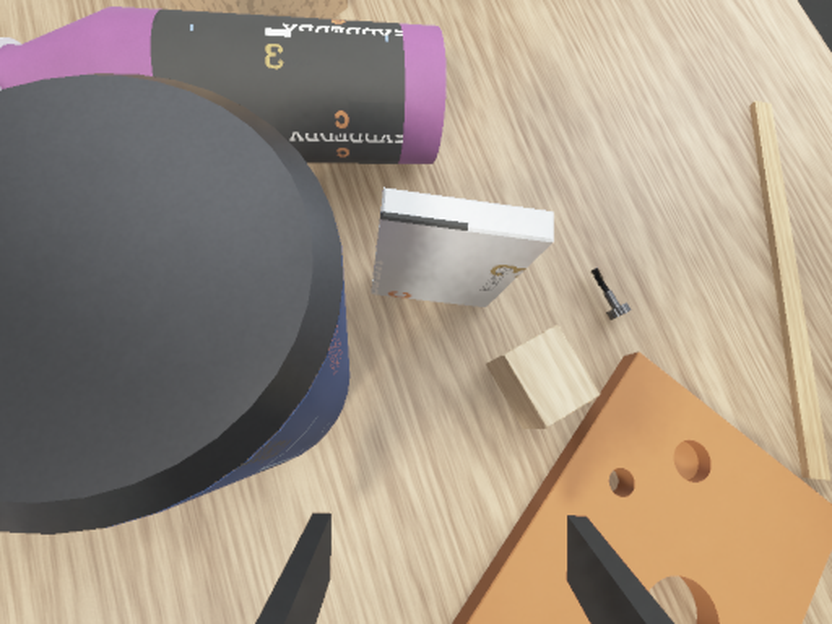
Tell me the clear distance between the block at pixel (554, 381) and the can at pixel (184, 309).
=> About 5.6 centimeters
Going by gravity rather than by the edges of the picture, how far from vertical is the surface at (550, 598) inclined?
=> About 90 deg
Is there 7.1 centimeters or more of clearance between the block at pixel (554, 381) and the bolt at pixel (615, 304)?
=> No
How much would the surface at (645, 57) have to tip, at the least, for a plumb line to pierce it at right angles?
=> About 0 deg
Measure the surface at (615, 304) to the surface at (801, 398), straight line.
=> About 9.4 centimeters
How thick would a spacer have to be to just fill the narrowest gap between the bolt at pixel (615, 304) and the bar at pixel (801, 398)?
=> About 7.9 centimeters
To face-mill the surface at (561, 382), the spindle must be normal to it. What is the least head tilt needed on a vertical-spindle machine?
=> About 0 deg
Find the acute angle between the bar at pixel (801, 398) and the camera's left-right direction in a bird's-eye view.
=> About 85 deg
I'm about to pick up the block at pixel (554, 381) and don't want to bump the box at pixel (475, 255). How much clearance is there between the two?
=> About 2.1 centimeters
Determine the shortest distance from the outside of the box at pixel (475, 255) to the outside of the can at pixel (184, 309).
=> About 2.1 centimeters
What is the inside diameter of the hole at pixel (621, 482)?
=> About 1.1 centimeters
